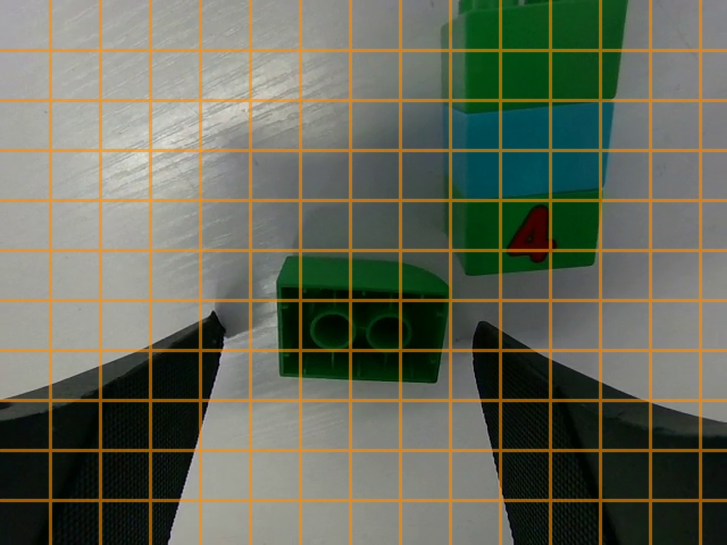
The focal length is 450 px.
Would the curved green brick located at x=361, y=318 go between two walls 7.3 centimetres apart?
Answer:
Yes
